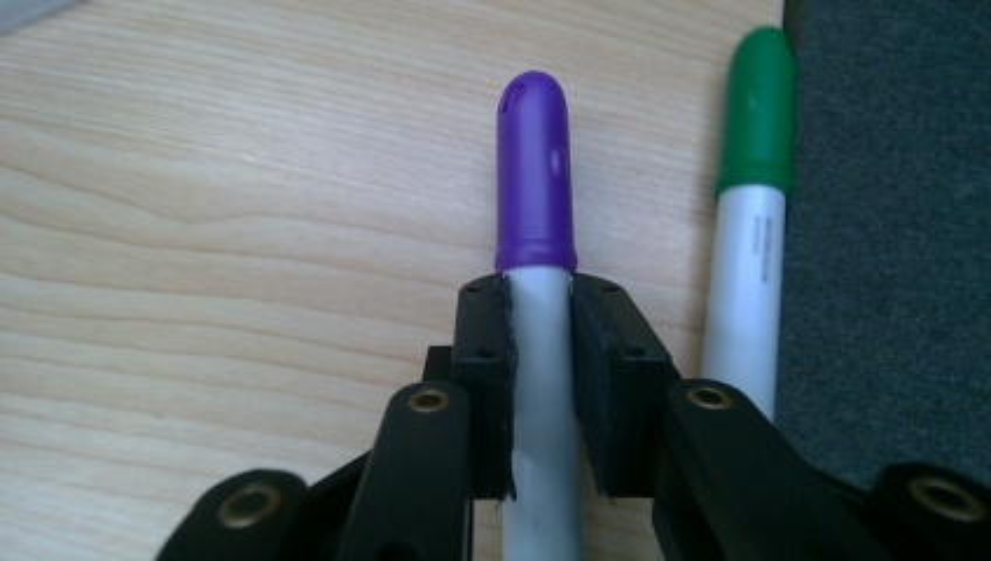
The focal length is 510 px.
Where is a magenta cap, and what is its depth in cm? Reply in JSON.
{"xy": [534, 174], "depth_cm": 9.4}
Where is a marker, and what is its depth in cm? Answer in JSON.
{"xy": [756, 185], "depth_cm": 11.5}
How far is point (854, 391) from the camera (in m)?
0.75
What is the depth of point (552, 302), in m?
0.09
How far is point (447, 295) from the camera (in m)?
0.12
